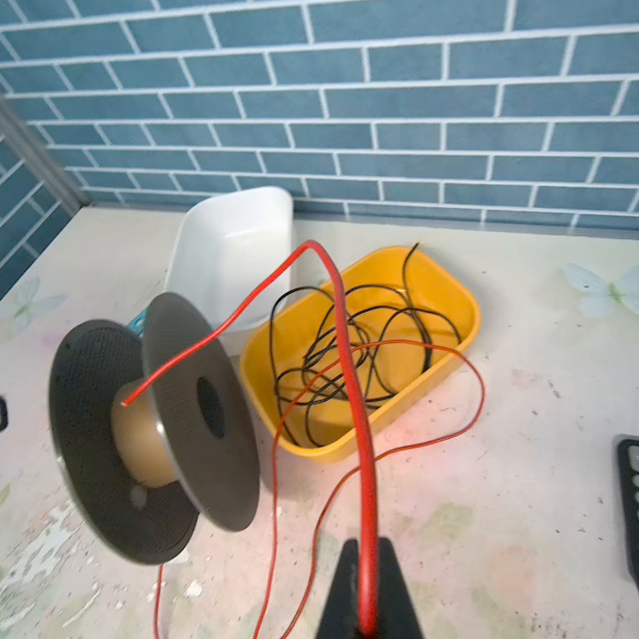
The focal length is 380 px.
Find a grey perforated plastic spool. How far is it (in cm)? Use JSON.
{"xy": [98, 359], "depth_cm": 29.7}
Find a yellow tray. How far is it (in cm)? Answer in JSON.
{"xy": [439, 293], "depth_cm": 45.4}
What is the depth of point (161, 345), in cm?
27.7
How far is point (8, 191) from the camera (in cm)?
66.9
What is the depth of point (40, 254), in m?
0.729
